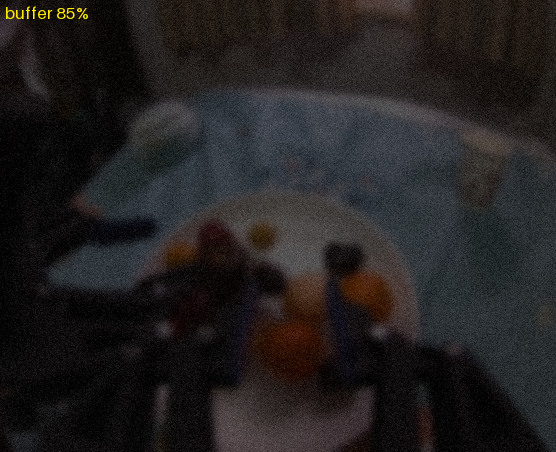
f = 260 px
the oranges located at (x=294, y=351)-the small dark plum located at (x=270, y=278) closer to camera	the oranges
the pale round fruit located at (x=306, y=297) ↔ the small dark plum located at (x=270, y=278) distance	4.6 cm
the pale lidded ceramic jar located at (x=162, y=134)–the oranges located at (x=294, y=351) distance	36.4 cm
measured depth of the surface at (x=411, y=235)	24.3 cm
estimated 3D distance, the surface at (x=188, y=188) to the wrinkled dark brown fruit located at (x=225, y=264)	19.1 cm
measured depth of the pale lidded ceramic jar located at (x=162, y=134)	35.9 cm
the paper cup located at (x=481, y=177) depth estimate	21.1 cm
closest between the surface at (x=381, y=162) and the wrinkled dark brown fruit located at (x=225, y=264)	the wrinkled dark brown fruit located at (x=225, y=264)
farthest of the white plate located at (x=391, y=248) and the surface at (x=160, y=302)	the white plate located at (x=391, y=248)
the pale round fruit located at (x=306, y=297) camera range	18.9 cm
